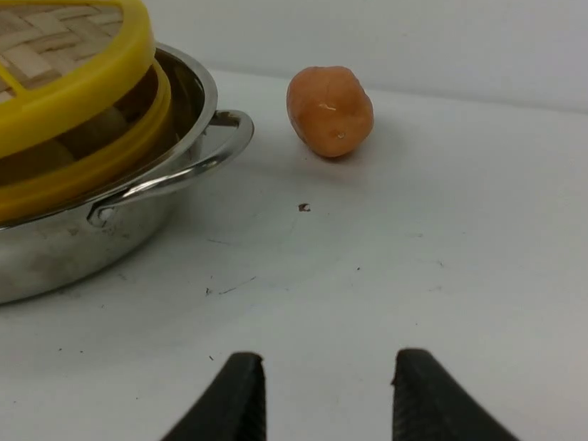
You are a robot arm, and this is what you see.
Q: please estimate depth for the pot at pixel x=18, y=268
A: Approx. 31cm
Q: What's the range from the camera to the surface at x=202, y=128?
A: Approx. 34cm
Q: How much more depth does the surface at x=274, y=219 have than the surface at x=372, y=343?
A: Approx. 8cm
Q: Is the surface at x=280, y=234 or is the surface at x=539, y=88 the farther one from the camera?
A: The surface at x=539, y=88
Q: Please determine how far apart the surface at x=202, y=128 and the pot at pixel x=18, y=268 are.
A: Approx. 11cm
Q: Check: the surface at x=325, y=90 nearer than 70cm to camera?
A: Yes
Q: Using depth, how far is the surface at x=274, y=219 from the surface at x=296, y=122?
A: Approx. 8cm
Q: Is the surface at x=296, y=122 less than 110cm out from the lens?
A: Yes
